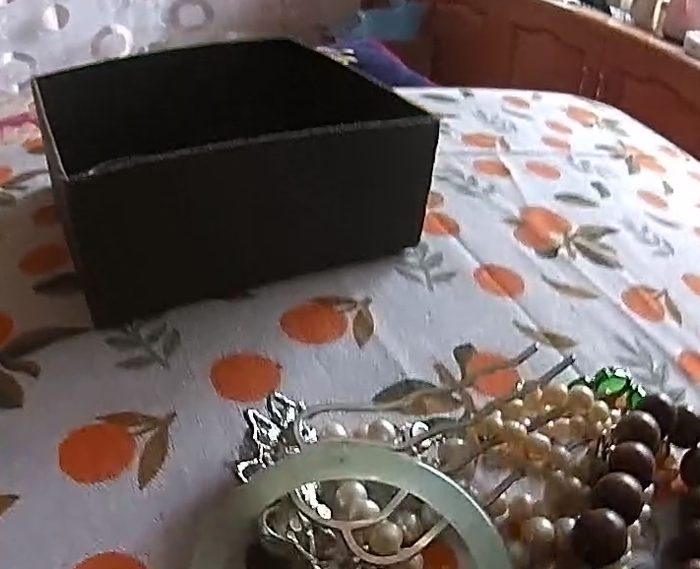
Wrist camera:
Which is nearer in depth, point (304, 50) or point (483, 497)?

Point (483, 497).

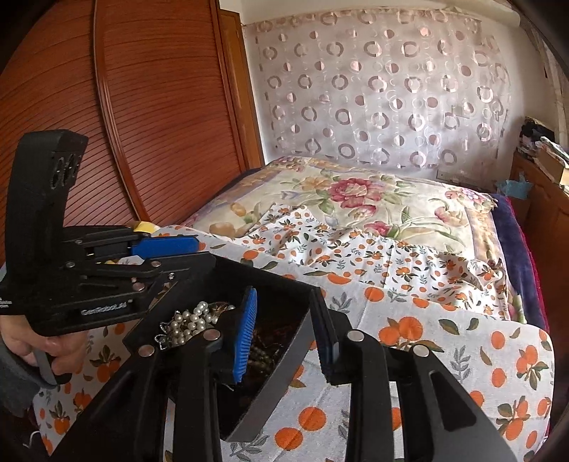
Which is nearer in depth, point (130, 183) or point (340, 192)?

Point (130, 183).

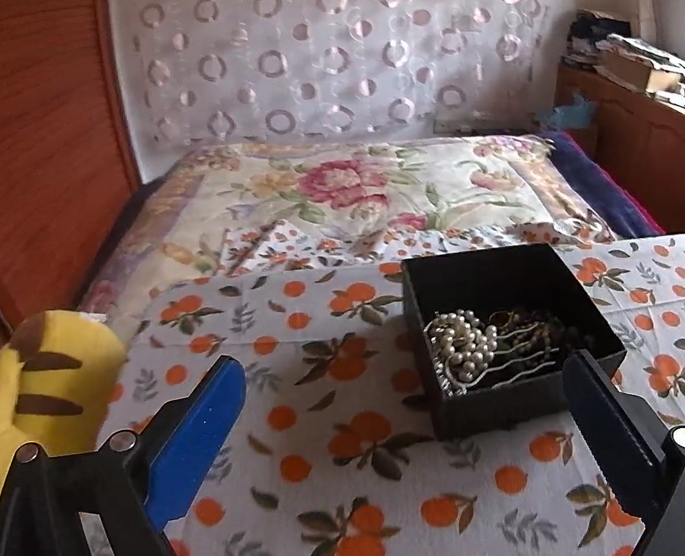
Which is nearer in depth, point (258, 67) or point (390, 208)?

Point (390, 208).

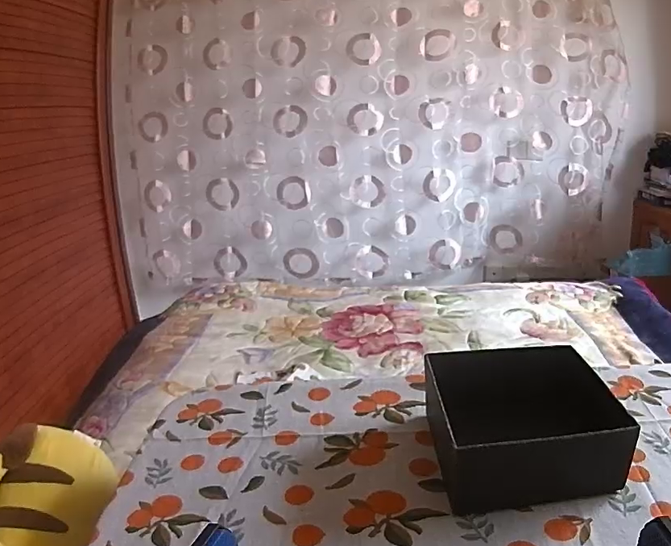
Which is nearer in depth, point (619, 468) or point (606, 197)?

Point (619, 468).

